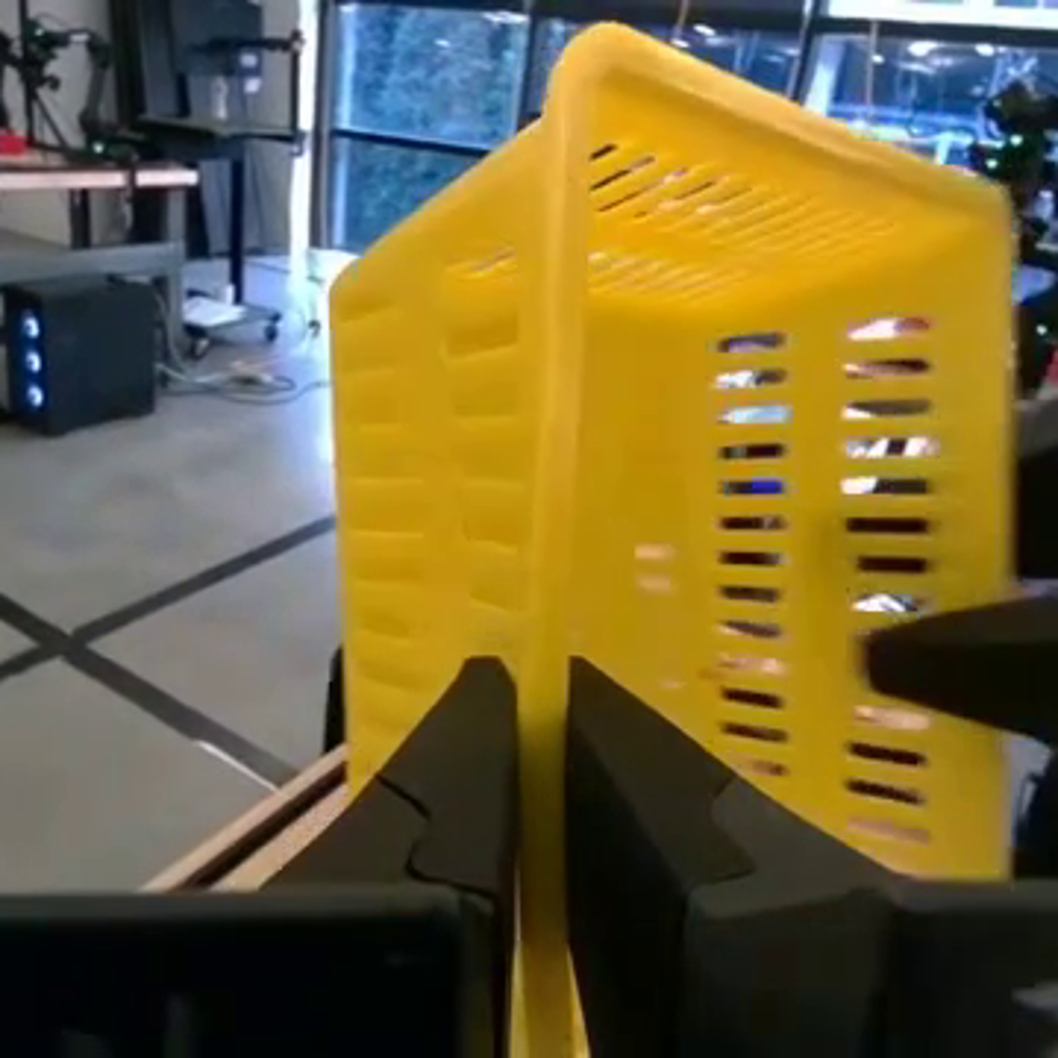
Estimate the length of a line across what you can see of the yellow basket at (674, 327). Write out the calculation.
True size ≈ 11.2 cm
Edges: (342, 540), (1009, 540)
Size in the image = 1009 − 342 = 667 px
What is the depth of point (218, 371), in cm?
420.7
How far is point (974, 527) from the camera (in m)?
0.161
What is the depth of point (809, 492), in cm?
17.9
